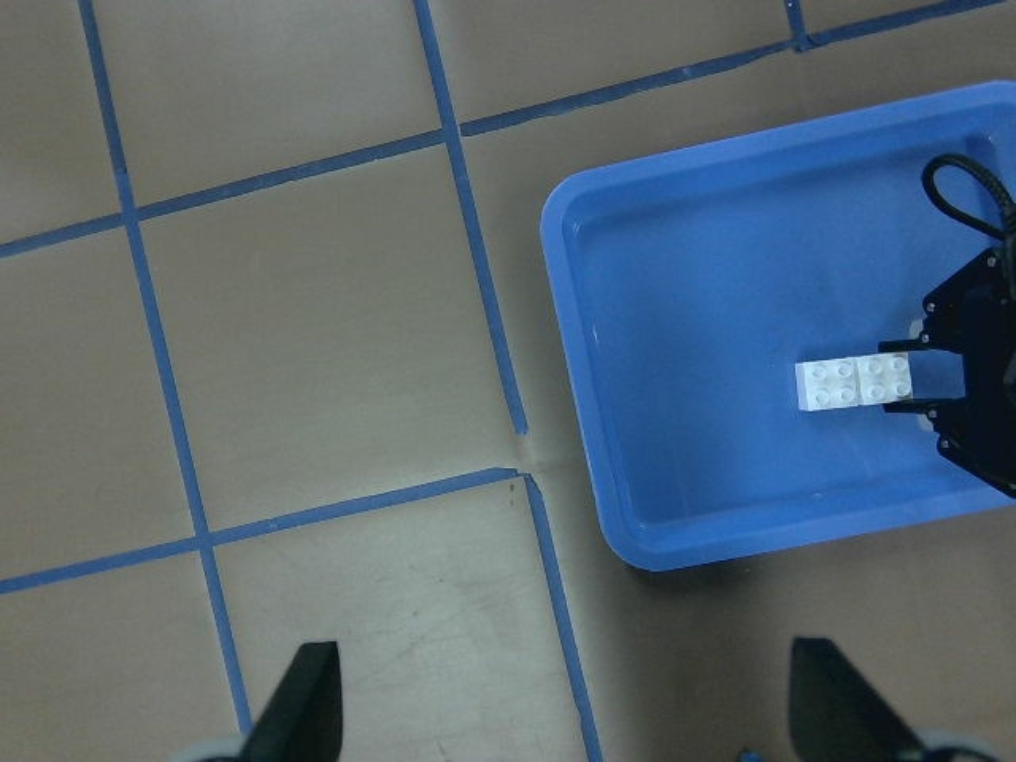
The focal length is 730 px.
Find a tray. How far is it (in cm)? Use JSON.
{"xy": [572, 318], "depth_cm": 48.3}
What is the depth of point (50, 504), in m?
0.54
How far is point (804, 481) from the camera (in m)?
0.50
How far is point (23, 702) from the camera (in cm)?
53.9
